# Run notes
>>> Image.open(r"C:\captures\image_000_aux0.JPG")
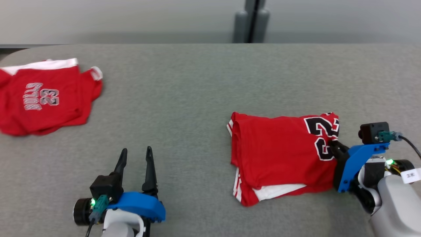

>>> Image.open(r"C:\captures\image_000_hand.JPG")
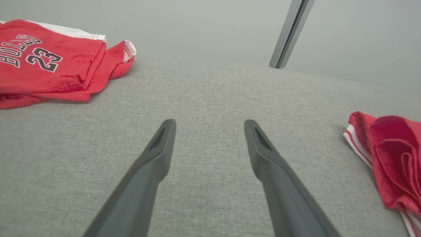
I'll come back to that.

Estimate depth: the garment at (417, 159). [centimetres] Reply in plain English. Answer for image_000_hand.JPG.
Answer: That's 14.6 cm.
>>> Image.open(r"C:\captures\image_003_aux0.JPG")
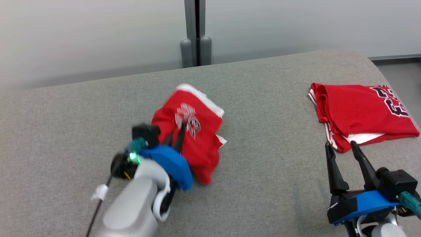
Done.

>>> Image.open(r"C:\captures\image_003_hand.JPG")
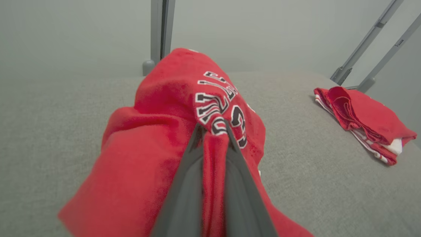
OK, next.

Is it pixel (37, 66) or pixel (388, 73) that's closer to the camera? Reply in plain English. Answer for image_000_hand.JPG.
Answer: Pixel (37, 66) sits closer.
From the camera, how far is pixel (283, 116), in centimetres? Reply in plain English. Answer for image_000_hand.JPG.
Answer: Close to 22.9 cm.
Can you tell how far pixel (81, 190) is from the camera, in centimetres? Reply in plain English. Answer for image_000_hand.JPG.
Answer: About 13.8 cm.
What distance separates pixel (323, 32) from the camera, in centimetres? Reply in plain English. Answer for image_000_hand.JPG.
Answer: I'd estimate 56.8 cm.
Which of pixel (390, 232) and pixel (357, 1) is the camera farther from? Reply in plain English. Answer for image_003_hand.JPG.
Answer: Pixel (357, 1), I'd say.
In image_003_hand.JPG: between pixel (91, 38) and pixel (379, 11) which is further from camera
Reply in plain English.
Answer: It would be pixel (379, 11).
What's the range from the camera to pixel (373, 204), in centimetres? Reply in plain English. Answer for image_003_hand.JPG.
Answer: Around 22.4 cm.
